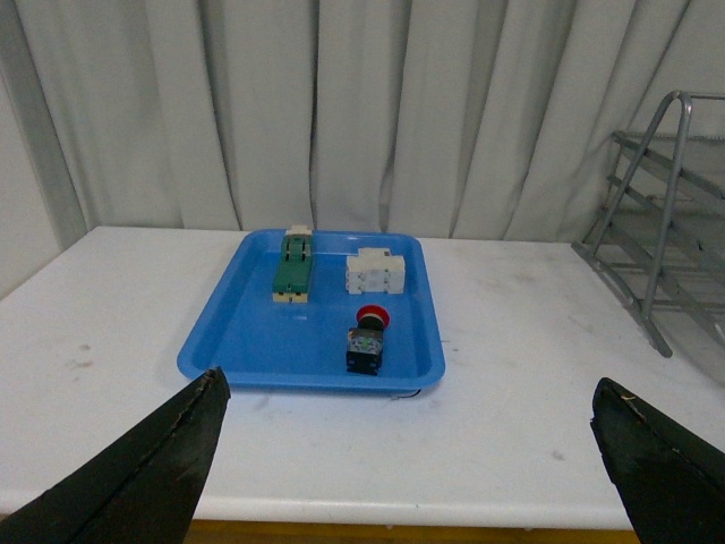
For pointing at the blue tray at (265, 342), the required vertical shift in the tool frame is down.
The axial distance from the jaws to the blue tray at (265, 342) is 332 mm.
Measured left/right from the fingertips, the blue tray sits 118 mm to the left.
